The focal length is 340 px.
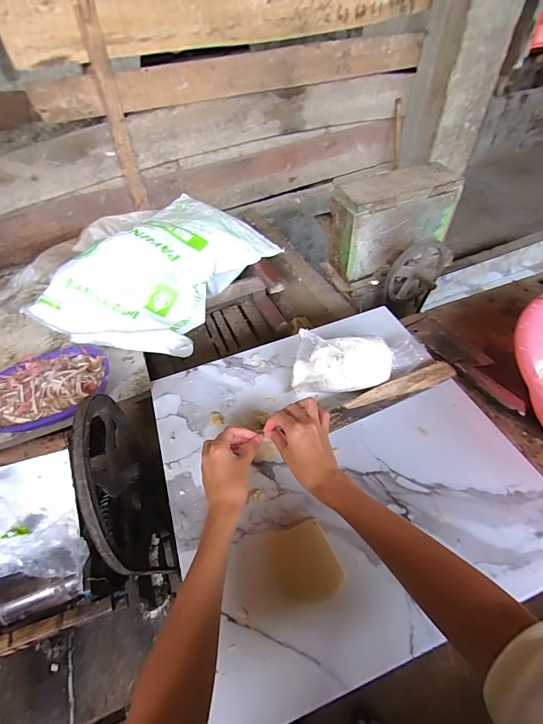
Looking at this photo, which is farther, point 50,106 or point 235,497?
point 50,106

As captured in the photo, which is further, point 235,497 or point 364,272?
point 364,272

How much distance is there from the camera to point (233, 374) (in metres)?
0.635

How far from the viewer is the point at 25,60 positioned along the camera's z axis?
97.4 centimetres

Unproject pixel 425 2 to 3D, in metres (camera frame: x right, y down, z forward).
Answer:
(0.617, -1.438, 1.375)

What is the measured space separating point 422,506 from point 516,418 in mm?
223

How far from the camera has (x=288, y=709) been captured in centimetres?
35.3

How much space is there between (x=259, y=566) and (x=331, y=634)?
10.7 cm

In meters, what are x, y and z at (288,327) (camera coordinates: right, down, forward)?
(0.056, -0.114, 1.155)

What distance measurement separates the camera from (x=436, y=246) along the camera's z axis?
96.4 centimetres

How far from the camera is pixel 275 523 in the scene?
18.10 inches

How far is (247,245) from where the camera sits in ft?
3.553

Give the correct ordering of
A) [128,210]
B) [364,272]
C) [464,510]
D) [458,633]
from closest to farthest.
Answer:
[458,633], [464,510], [364,272], [128,210]

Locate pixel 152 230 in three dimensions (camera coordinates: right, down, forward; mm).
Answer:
(-344, -380, 993)

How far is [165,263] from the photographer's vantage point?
3.178 ft

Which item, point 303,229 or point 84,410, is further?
point 303,229

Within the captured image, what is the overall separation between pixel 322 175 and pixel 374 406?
150.0 centimetres

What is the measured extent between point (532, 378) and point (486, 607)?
302 millimetres

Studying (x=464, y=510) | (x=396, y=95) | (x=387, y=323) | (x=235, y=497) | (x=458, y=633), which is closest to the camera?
(x=458, y=633)

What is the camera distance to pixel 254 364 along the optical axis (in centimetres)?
64.5

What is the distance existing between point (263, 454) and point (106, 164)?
49.88 inches

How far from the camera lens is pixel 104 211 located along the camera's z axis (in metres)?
1.319

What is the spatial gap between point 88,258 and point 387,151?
60.46 inches
